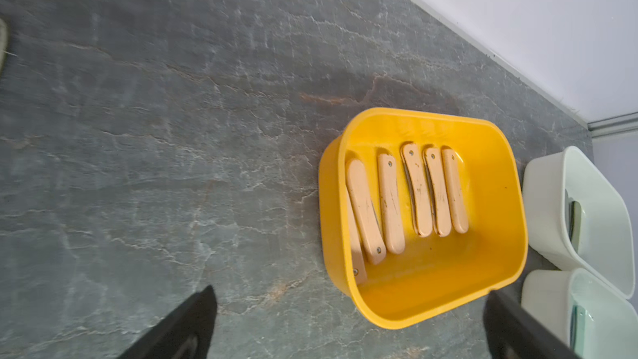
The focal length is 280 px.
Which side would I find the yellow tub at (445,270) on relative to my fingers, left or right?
right
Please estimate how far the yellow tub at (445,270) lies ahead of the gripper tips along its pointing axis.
approx. 16.5 centimeters
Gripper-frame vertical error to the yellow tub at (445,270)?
down 17.0 centimeters
